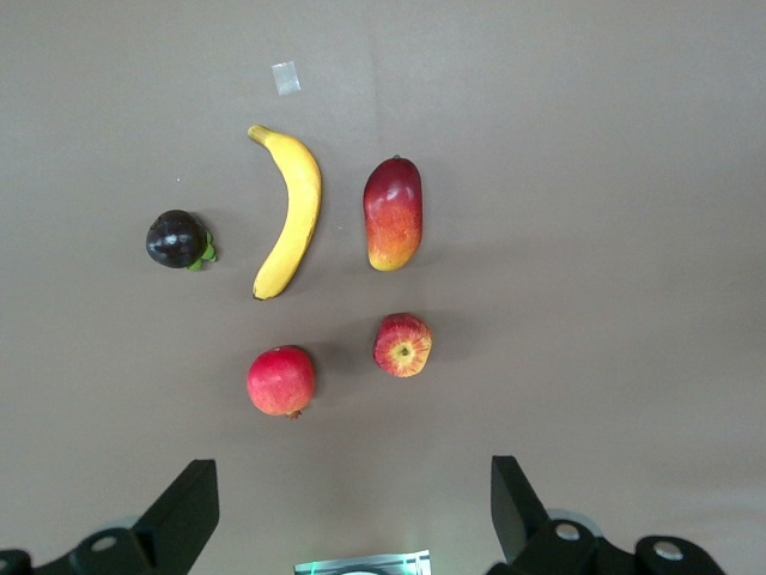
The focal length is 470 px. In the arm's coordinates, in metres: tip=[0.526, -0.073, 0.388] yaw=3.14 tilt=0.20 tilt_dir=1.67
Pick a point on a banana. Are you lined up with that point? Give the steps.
Banana: pixel (299, 168)
Going straight down, the gripper lands at: (369, 257)
Offset right in the picture ≈ -0.070 m
Offset up in the picture ≈ 0.096 m
Picture right, in the arm's axes = (cos(yaw), sin(yaw)) = (cos(3.14), sin(3.14)) = (-1.000, 0.002)
Picture up, in the arm's axes = (-sin(yaw), cos(yaw)) = (-0.002, -1.000)
Move = offset right × picture right + offset up × picture up = -0.070 × (-1.000, 0.002) + 0.096 × (-0.002, -1.000) = (0.070, -0.096) m
Goal = tip + move = (0.526, -0.073) + (0.070, -0.096) = (0.596, -0.169) m
Length of the move = √(0.070² + (-0.096)²) = 0.119 m
Lined up (within 0.02 m)? 0.119 ≥ 0.02, so no
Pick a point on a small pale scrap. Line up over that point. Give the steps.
Small pale scrap: pixel (285, 77)
Going straight down, the gripper lands at: (369, 257)
Offset right in the picture ≈ -0.084 m
Offset up in the picture ≈ 0.188 m
Picture right, in the arm's axes = (cos(yaw), sin(yaw)) = (cos(3.14), sin(3.14)) = (-1.000, 0.002)
Picture up, in the arm's axes = (-sin(yaw), cos(yaw)) = (-0.002, -1.000)
Move = offset right × picture right + offset up × picture up = -0.084 × (-1.000, 0.002) + 0.188 × (-0.002, -1.000) = (0.084, -0.188) m
Goal = tip + move = (0.526, -0.073) + (0.084, -0.188) = (0.610, -0.261) m
Length of the move = √(0.084² + (-0.188)²) = 0.206 m
Lined up to begin with (within 0.02 m)? 0.206 ≥ 0.02, so no
